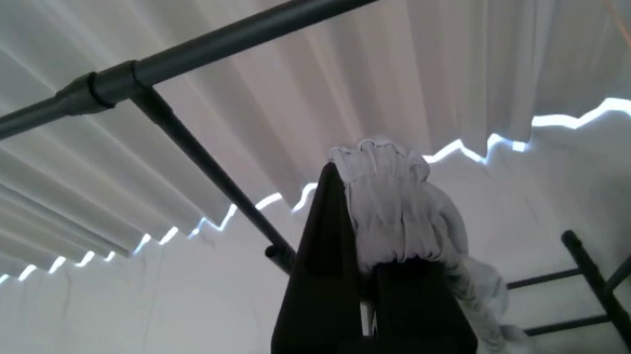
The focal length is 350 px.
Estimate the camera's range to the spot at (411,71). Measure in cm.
113
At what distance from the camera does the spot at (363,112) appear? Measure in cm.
124
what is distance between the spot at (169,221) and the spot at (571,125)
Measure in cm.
172
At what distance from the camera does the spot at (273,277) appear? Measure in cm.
142
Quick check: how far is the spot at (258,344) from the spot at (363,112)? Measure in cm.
93
